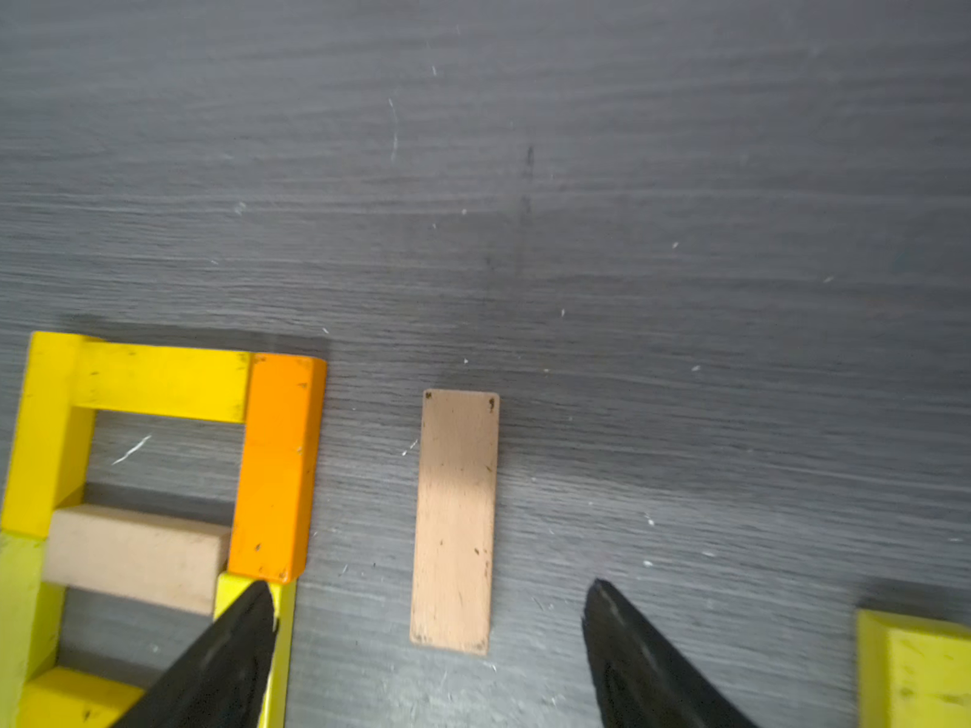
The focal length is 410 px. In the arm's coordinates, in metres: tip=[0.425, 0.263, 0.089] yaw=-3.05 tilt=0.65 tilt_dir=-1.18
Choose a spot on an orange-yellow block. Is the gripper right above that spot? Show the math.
Orange-yellow block: at (286, 385)
Where the gripper would land: (475, 537)
Offset right in the image ~ -0.081 m
Offset up in the image ~ 0.054 m
Image right, in the arm's axes = (cos(yaw), sin(yaw)) = (cos(-3.05), sin(-3.05)) = (-0.996, -0.091)
Image up, in the arm's axes = (-sin(yaw), cos(yaw)) = (0.091, -0.996)
Move = offset right * image right + offset up * image up = -0.081 * (-0.996, -0.091) + 0.054 * (0.091, -0.996) = (0.086, -0.046) m
Goal = tip + move = (0.425, 0.263) + (0.086, -0.046) = (0.511, 0.217) m
Length of the move = sqrt(0.086**2 + (-0.046)**2) = 0.098 m
Lined up (within 0.02 m)? 0.098 >= 0.02, so no
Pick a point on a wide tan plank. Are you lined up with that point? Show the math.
Wide tan plank: at (460, 415)
Where the gripper would land: (475, 537)
Offset right in the image ~ -0.006 m
Offset up in the image ~ 0.042 m
Image right, in the arm's axes = (cos(yaw), sin(yaw)) = (cos(-3.05), sin(-3.05)) = (-0.996, -0.091)
Image up, in the arm's axes = (-sin(yaw), cos(yaw)) = (0.091, -0.996)
Move = offset right * image right + offset up * image up = -0.006 * (-0.996, -0.091) + 0.042 * (0.091, -0.996) = (0.010, -0.041) m
Goal = tip + move = (0.425, 0.263) + (0.010, -0.041) = (0.435, 0.222) m
Length of the move = sqrt(0.010**2 + (-0.041)**2) = 0.042 m
Lined up (within 0.02 m)? 0.042 >= 0.02, so no
